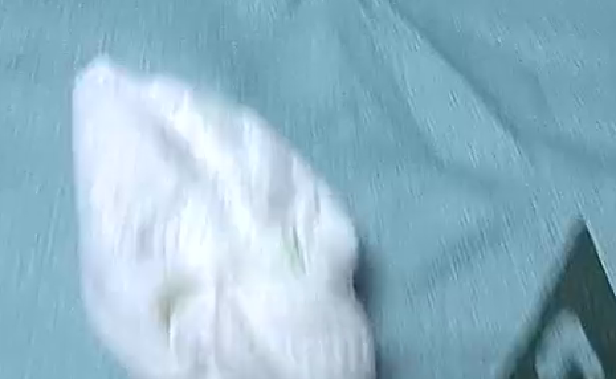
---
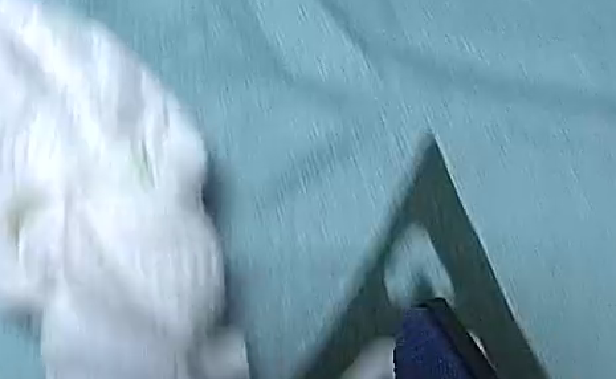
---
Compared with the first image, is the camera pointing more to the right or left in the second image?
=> right
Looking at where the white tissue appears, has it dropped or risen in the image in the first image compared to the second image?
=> dropped
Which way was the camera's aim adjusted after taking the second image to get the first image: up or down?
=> up
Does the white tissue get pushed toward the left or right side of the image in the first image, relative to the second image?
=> right
